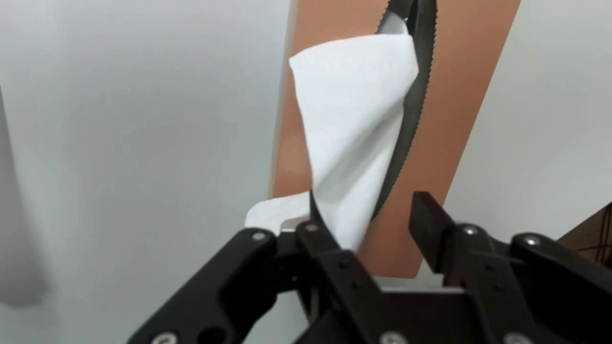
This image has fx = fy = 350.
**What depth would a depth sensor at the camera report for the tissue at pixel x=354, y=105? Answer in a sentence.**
I'd estimate 16 cm.

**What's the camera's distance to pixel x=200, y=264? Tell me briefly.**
About 41 cm from the camera.

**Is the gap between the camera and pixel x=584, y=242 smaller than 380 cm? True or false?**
true

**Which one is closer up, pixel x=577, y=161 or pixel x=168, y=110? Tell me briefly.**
Pixel x=168, y=110, by the look of it.

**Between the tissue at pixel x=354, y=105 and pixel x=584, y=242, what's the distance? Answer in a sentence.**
It's about 196 cm.

